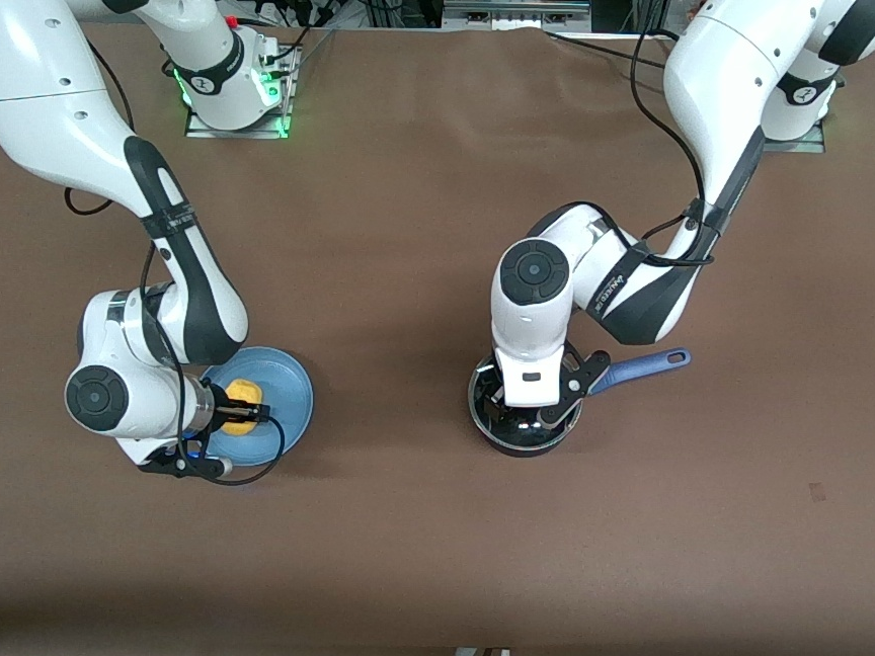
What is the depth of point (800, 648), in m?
0.968
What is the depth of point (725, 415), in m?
1.077
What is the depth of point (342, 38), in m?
1.324
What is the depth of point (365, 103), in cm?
127.9
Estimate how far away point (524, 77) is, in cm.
128.0
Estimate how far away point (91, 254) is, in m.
1.177
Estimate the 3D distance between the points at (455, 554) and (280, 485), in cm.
29.8
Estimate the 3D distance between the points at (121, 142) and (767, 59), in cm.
64.9
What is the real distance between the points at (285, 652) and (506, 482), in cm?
40.8
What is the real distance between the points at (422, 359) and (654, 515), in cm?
45.2
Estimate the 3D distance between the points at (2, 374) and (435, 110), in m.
0.882
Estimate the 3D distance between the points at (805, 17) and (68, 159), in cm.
73.0
